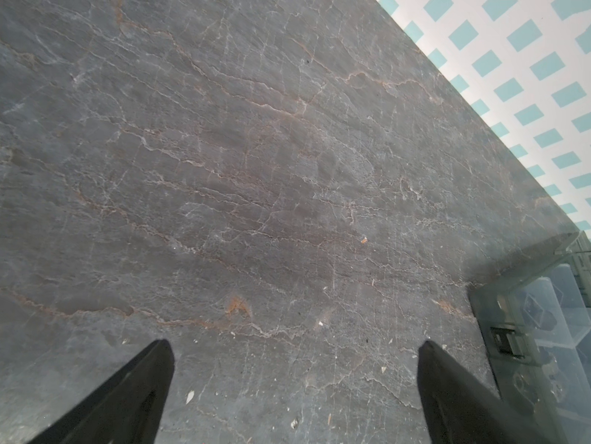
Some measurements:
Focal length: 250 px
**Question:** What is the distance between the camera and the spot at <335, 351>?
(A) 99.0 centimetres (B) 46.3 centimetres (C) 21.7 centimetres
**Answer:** (C) 21.7 centimetres

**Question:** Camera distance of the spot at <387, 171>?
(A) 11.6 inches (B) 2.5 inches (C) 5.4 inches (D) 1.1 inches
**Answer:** (A) 11.6 inches

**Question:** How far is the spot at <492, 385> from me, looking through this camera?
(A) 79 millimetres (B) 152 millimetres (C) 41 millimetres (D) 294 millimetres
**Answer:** (D) 294 millimetres

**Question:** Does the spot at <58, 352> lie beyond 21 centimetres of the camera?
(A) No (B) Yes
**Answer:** (A) No

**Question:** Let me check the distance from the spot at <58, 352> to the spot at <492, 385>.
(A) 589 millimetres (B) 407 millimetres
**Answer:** (B) 407 millimetres

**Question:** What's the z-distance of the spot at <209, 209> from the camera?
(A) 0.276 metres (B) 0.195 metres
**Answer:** (B) 0.195 metres

